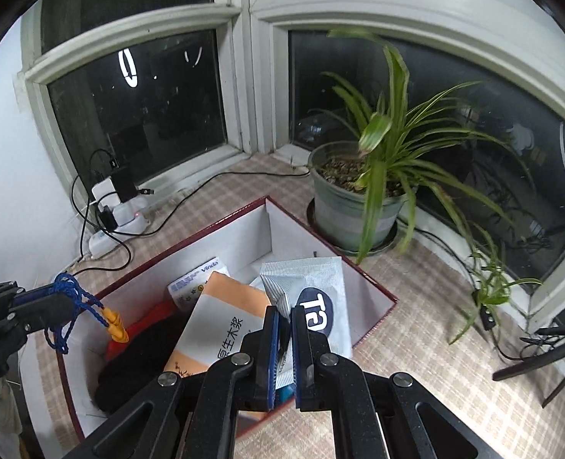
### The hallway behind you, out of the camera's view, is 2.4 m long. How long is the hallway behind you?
2.4 m long

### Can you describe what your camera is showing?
My black gripper is over an open white box with dark red edges holding packets and other items, on a checked tablecloth beside a potted spider plant and dark corner windows.

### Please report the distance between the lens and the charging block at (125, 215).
35.9 cm.

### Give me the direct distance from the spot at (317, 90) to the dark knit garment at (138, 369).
53.4 cm.

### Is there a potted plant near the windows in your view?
Yes, there is a potted plant near the windows.

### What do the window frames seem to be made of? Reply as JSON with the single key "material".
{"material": "painted wood"}

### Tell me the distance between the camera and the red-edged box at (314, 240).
24.1 cm.

